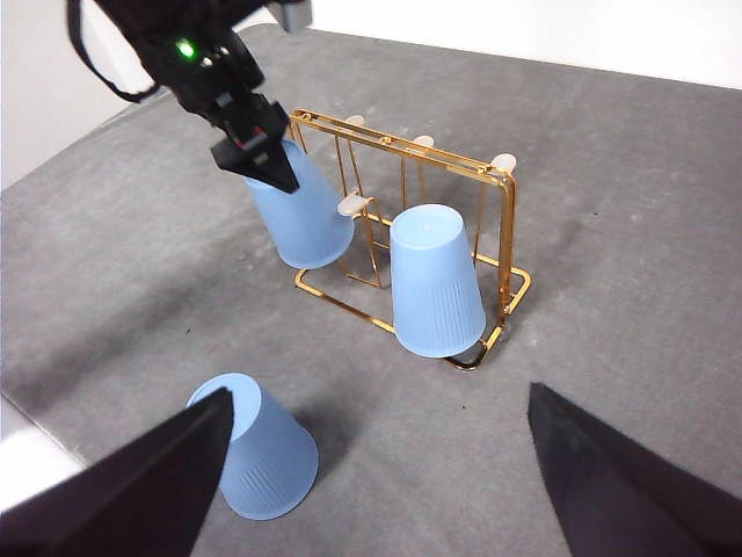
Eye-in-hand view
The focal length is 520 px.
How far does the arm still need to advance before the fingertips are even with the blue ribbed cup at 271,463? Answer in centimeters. 20.3 cm from the fingertips.
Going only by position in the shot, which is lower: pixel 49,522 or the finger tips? Pixel 49,522 is lower in the shot.
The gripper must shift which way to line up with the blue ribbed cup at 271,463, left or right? The answer is left.
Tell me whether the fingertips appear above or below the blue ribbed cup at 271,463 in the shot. In the shot, the fingertips are above the blue ribbed cup at 271,463.
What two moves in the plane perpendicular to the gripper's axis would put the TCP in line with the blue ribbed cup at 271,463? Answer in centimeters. It's 7.9 cm left and 19.3 cm down in the gripper's frame.
